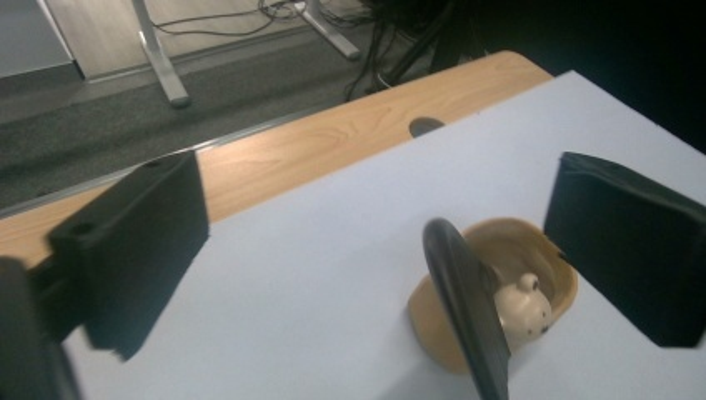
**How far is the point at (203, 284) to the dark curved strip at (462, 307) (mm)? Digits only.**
225

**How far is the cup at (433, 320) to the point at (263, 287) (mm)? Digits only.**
121

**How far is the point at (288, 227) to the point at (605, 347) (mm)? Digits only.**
254

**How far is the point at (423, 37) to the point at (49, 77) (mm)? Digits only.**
1371

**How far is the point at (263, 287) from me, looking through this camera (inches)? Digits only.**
10.3

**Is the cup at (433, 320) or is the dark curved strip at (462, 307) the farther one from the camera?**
cup

